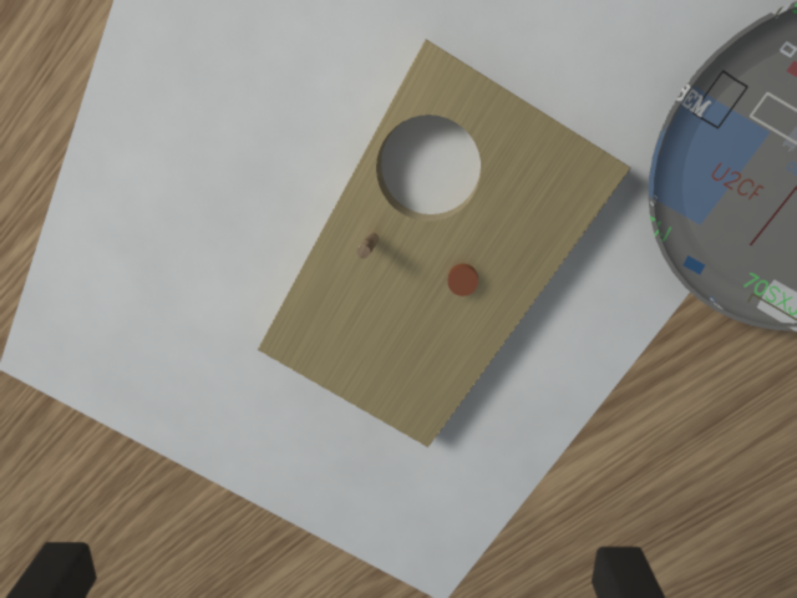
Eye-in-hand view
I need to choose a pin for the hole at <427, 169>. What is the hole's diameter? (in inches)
2
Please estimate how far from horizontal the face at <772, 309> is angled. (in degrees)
29
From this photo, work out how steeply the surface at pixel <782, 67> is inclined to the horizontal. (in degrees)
0
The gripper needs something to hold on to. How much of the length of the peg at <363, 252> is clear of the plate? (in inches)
1
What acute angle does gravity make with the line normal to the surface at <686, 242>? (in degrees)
20
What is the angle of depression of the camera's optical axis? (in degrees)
69
